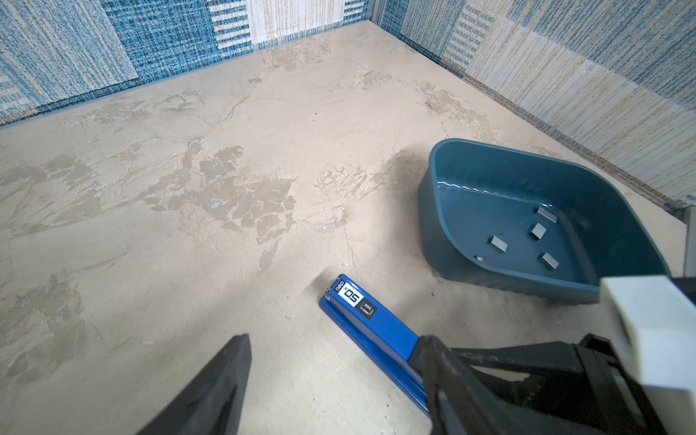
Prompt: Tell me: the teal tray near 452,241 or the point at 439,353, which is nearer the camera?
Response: The point at 439,353

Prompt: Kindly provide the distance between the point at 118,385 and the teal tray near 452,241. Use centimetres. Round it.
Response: 30 centimetres

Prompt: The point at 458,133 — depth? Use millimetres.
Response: 421 millimetres

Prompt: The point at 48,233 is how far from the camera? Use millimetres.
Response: 243 millimetres

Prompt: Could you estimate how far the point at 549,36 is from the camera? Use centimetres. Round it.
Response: 44 centimetres

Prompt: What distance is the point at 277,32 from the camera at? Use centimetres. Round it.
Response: 51 centimetres

